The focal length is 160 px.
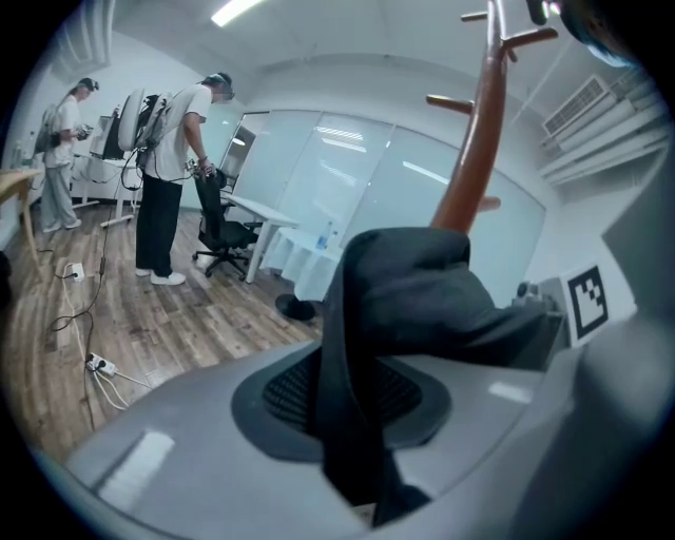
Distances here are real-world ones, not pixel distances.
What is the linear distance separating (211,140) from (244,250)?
8.347ft

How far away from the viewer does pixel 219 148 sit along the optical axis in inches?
97.19

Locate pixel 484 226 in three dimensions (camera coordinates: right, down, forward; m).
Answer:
(1.674, -0.446, 1.417)

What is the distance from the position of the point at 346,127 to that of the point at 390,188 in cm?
110.9

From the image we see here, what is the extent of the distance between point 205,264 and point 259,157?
1.960 m

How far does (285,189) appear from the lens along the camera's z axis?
6.931 ft

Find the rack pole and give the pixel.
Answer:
[478,147]

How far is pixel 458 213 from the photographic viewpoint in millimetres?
97

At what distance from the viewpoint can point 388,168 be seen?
5.519ft

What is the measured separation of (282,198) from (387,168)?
4.880ft

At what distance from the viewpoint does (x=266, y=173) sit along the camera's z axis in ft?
7.240

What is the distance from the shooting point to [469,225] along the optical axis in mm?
99

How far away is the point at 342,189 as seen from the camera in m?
1.870

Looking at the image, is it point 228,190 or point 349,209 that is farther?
point 228,190

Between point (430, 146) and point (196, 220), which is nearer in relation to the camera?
point (430, 146)

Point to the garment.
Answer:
(411, 307)

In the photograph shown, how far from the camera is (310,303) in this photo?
180.9 cm

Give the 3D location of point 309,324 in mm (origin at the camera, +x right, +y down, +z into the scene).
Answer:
(-288, 589, 1509)
